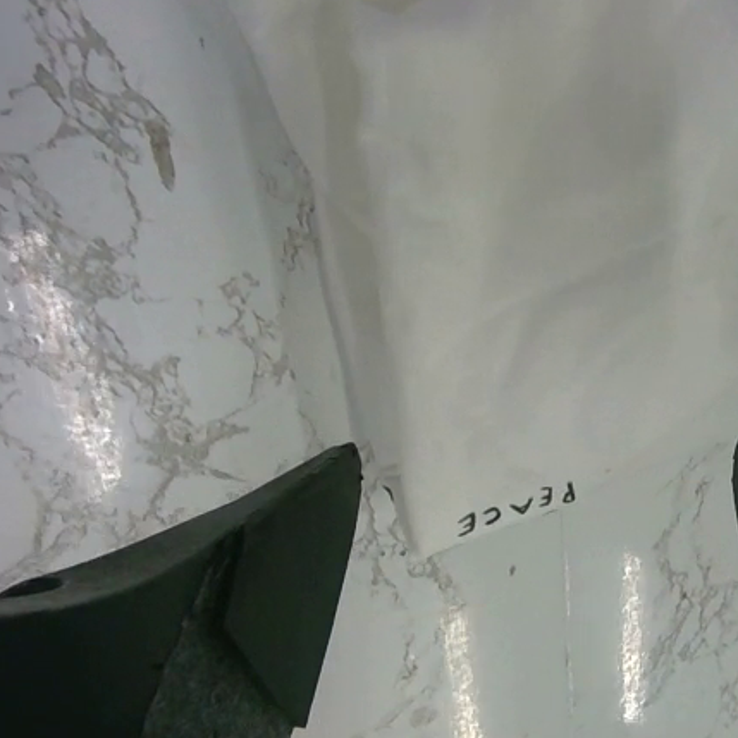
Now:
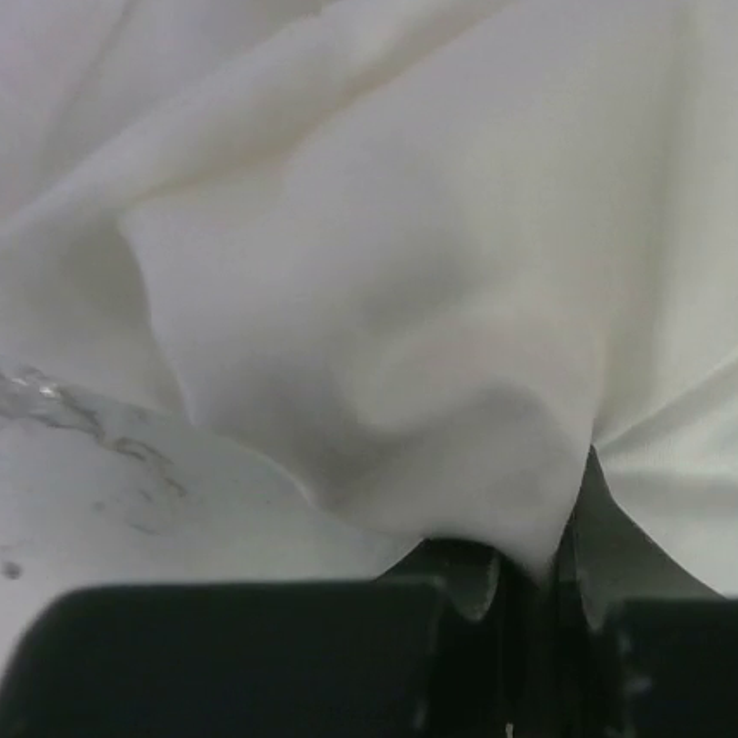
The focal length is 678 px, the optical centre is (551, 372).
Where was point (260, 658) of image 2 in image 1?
on the gripper
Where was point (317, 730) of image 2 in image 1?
on the gripper
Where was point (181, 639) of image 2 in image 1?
on the gripper
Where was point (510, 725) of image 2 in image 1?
on the gripper
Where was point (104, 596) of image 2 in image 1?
on the gripper
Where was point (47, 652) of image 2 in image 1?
on the gripper
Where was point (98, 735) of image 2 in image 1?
on the gripper
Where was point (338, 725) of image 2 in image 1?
on the gripper
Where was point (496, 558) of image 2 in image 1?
on the gripper
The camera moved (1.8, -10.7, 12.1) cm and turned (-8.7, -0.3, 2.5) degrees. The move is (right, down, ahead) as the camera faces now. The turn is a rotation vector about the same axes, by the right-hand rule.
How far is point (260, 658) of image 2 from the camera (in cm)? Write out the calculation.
Match in image 1: it moves with the camera, so can't triangulate
Estimated depth ~ 3.2 cm
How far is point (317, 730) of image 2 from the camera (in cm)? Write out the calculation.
Match in image 1: it moves with the camera, so can't triangulate
Estimated depth ~ 3.0 cm
